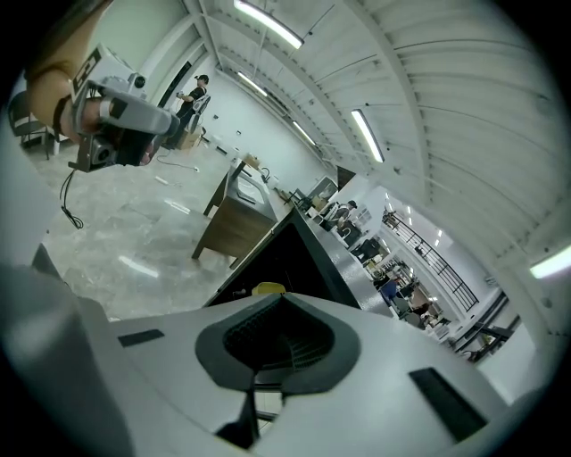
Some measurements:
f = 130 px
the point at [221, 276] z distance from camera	1.2 m
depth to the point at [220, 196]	1.6 m
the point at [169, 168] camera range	1.8 m
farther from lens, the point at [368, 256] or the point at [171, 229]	the point at [368, 256]
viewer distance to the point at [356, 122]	2.2 m
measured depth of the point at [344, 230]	3.5 m
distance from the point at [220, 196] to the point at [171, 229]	0.7 m
